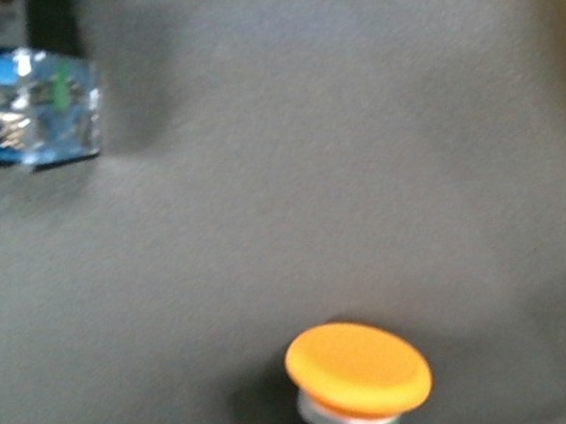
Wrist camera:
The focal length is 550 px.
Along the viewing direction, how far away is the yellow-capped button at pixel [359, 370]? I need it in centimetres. Its depth is about 14.6 centimetres.
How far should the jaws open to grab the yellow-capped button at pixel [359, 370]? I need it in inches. About 1.5 inches.
